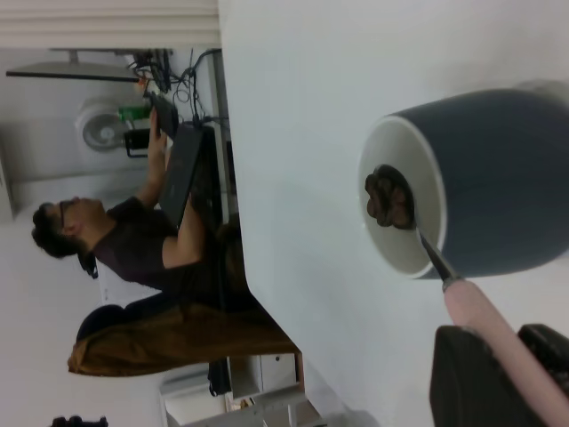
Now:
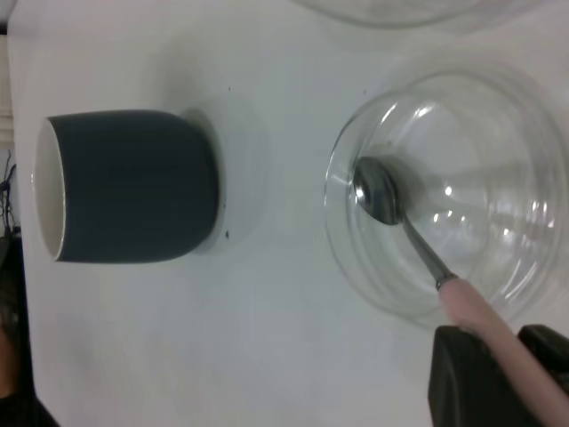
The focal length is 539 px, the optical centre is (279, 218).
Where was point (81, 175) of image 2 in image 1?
[467, 203]
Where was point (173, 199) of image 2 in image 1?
[559, 220]
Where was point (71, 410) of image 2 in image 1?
[297, 324]
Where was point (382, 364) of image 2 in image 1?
out of view
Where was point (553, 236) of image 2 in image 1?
out of view
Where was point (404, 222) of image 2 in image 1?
out of view
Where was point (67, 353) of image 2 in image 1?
[293, 273]
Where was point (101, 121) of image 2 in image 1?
[477, 120]
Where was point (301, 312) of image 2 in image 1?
out of view
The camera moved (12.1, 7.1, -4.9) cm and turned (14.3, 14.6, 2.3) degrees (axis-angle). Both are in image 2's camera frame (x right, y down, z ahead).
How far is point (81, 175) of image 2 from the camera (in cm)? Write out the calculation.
Match in image 1: (467, 203)
Lens distortion: small
Corrected for the turn = (467, 203) rotated by (-14.3, -14.6, -2.3) degrees = (326, 333)
Shift in x = 326 − 81 = 245 px
Pixels from centre = 326 − 279 = 47 px
Depth = (focal length × move right − pixels from centre × move ahead) / shift = (539 × 12.1 − 47 × (-4.9)) / 245 = (6521.9 − (-230.3)) / 245 = 6752.2 / 245 = 27.6 cm
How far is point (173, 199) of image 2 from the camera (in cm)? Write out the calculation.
Match in image 1: (559, 220)
Lens distortion: small
Corrected for the turn = (559, 220) rotated by (-14.3, -14.6, -2.3) degrees = (409, 344)
Shift in x = 409 − 173 = 236 px
Pixels from centre = 409 − 279 = 130 px
Depth = (focal length × move right − pixels from centre × move ahead) / shift = (539 × 12.1 − 130 × (-4.9)) / 236 = (6521.9 − (-637)) / 236 = 7158.9 / 236 = 30.3 cm
